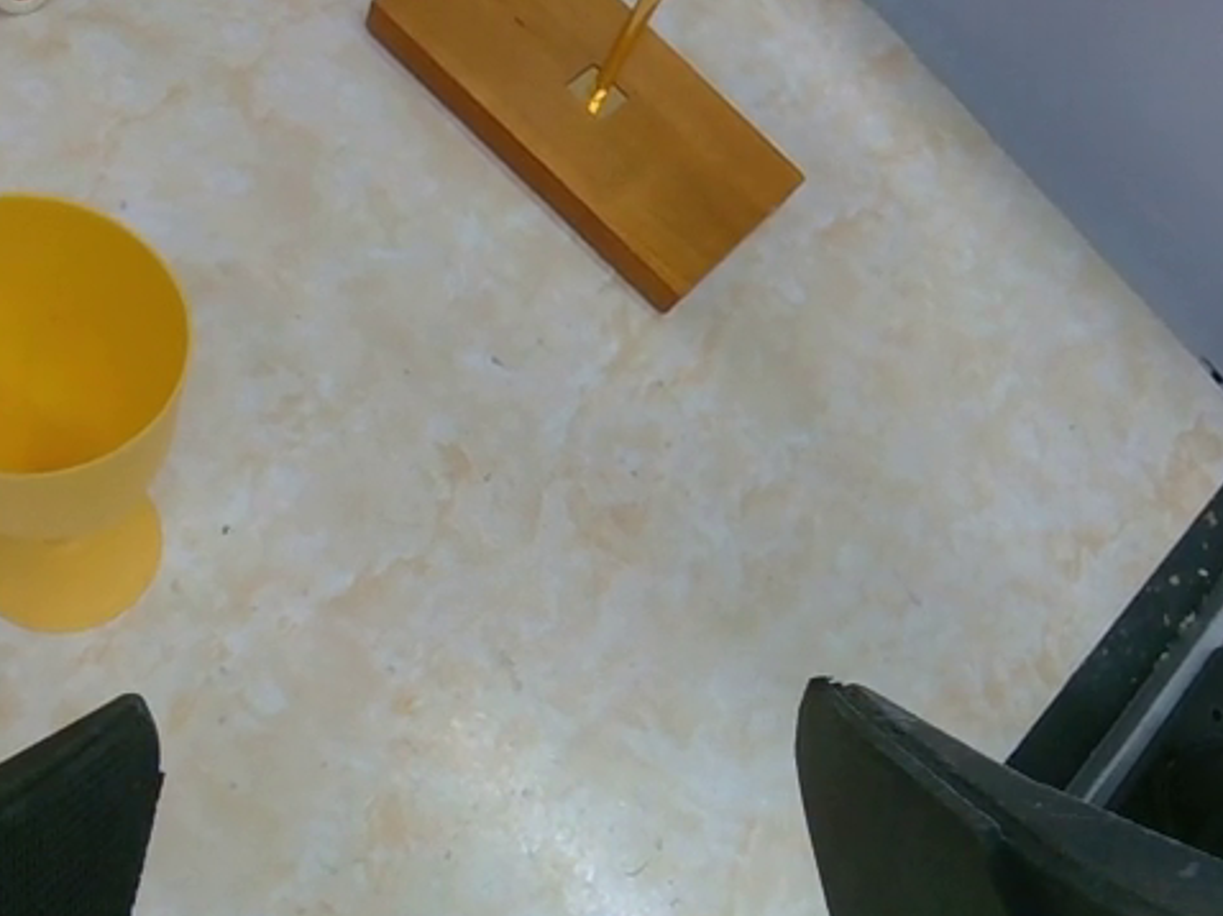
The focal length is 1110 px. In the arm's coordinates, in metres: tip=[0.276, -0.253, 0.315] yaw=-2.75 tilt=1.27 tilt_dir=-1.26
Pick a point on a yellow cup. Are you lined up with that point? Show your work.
Yellow cup: pixel (16, 328)
Spot straight below the gripper: (278, 911)
Error right in the image ≈ -0.105 m
Error up in the image ≈ 0.159 m
Image right, in the arm's axes = (cos(yaw), sin(yaw)) = (cos(-2.75), sin(-2.75)) = (-0.924, -0.382)
Image up, in the arm's axes = (-sin(yaw), cos(yaw)) = (0.382, -0.924)
Move = error right * image right + error up * image up = -0.105 * (-0.924, -0.382) + 0.159 * (0.382, -0.924) = (0.158, -0.107) m
Target = tip + move = (0.276, -0.253) + (0.158, -0.107) = (0.434, -0.360) m
Distance to move = sqrt(0.158^2 + (-0.107)^2) = 0.191 m
Lined up (within 0.02 m)? 0.191 >= 0.02, so no
